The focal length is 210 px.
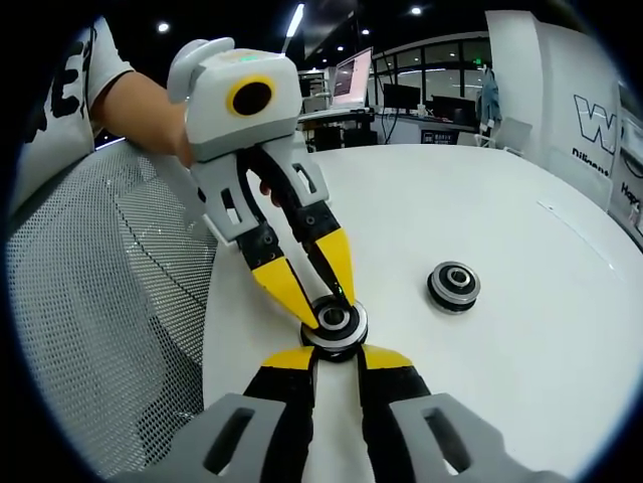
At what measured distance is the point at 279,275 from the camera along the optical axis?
0.116 m

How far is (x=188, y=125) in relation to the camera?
74mm

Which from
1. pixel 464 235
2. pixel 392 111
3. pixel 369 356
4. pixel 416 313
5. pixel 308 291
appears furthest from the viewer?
pixel 392 111

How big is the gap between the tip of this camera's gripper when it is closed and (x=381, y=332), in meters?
0.032

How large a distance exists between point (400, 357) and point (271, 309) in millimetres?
109

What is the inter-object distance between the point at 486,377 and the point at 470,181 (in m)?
0.386

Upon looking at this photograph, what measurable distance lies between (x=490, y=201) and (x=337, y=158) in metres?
0.366

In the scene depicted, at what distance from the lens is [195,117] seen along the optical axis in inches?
2.82

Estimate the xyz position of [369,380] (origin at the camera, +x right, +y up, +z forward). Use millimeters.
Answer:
(15, -52, 71)

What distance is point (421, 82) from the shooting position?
2623 mm

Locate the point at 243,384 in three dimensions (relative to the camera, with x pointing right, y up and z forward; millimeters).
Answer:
(-56, -89, 109)

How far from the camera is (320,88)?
3.366m

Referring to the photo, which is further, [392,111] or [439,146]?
[392,111]

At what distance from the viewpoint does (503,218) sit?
9.39 inches

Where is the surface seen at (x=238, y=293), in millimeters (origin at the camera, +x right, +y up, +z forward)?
(-82, -41, 175)

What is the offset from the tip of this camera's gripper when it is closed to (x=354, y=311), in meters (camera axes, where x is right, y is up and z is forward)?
(0.011, 0.022, 0.004)

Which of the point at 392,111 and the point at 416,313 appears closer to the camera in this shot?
the point at 416,313

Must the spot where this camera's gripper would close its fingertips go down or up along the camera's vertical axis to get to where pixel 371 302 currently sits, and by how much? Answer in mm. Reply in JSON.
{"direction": "up", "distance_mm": 20}

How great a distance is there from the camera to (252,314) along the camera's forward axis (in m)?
0.156

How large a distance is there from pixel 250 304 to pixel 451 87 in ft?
12.329

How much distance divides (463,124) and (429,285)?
2.347 m

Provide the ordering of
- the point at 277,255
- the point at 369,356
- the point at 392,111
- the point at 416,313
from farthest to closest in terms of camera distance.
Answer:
the point at 392,111, the point at 416,313, the point at 277,255, the point at 369,356

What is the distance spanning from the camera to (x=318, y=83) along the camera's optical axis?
3.423 m

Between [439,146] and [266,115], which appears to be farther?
[439,146]

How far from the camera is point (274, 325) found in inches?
5.80

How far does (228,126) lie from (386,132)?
2.373m

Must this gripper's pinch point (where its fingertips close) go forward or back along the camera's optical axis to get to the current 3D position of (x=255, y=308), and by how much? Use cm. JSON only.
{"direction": "forward", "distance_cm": 3.6}
